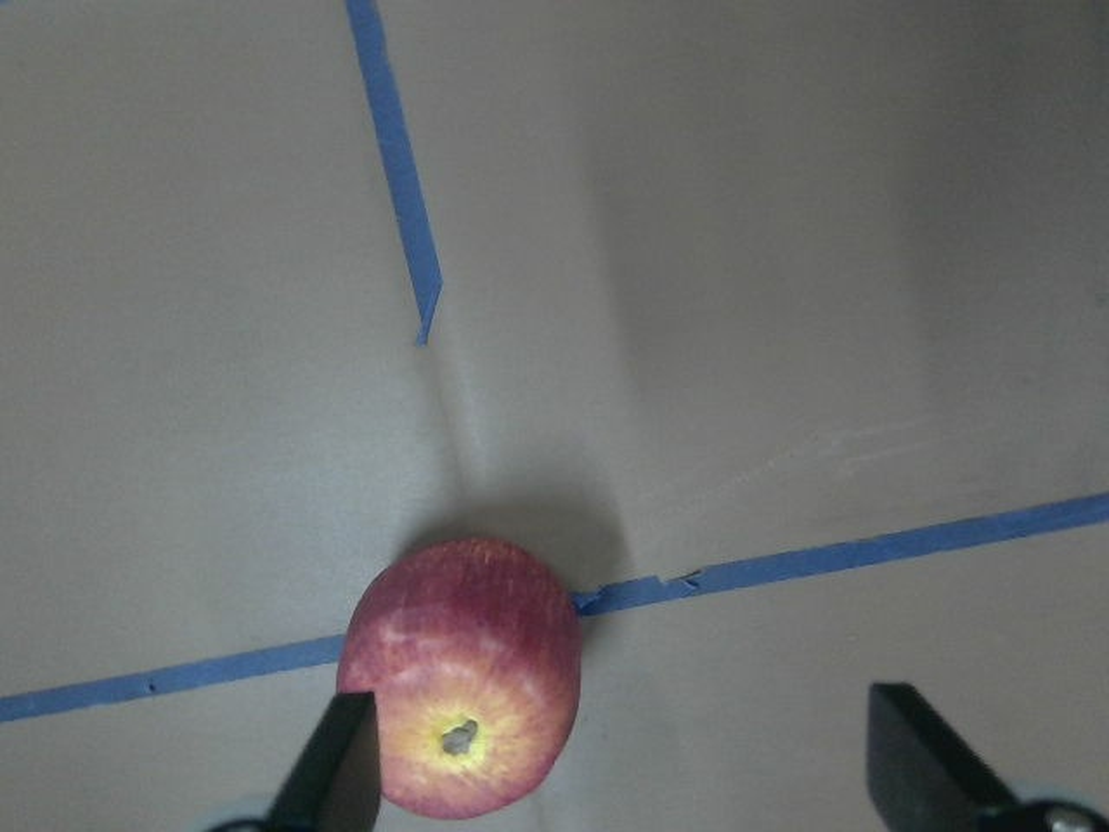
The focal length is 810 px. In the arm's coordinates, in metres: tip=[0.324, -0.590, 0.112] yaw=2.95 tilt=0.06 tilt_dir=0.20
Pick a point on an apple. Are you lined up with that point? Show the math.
Apple: at (463, 633)
Going straight down, the gripper lands at: (615, 545)
Offset right in the picture ≈ -0.041 m
Offset up in the picture ≈ -0.008 m
Picture right, in the arm's axes = (cos(yaw), sin(yaw)) = (cos(2.95), sin(2.95)) = (-0.982, 0.190)
Picture up, in the arm's axes = (-sin(yaw), cos(yaw)) = (-0.190, -0.982)
Move = offset right * picture right + offset up * picture up = -0.041 * (-0.982, 0.190) + (-0.008) * (-0.190, -0.982) = (0.042, 0.000) m
Target = tip + move = (0.324, -0.590) + (0.042, 0.000) = (0.366, -0.590) m
Distance to move = sqrt(0.042^2 + 0.000^2) = 0.042 m
Lined up (within 0.02 m)? 0.042 >= 0.02, so no
